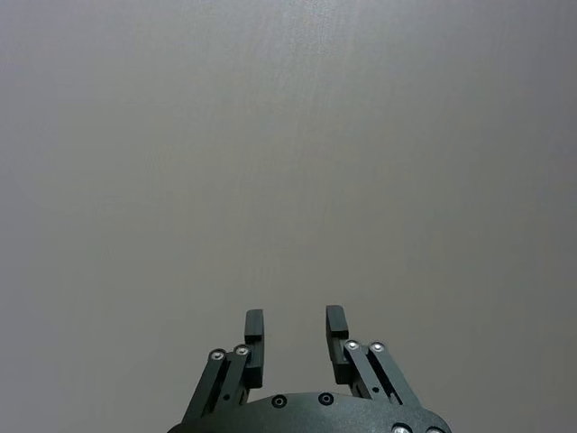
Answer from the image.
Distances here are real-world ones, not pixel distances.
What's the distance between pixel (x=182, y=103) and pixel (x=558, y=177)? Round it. approximately 28 cm
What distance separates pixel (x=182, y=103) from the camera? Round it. approximately 26 cm
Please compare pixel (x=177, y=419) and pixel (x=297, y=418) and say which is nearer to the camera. pixel (x=297, y=418)
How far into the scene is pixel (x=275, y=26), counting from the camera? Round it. approximately 26 cm
